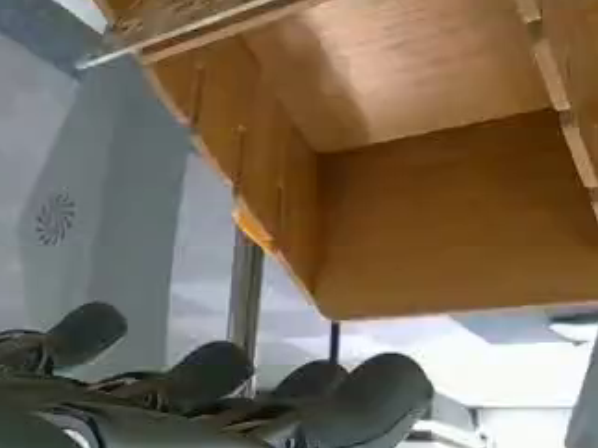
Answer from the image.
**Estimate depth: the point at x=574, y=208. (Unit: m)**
0.235 m.

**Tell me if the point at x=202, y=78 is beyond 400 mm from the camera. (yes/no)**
No.

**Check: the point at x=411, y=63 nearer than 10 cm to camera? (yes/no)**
No.

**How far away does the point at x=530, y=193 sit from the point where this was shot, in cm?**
24.4 cm.

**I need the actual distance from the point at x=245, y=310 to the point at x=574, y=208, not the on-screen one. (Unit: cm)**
138.5 cm.

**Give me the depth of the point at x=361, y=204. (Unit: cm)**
27.4 cm.

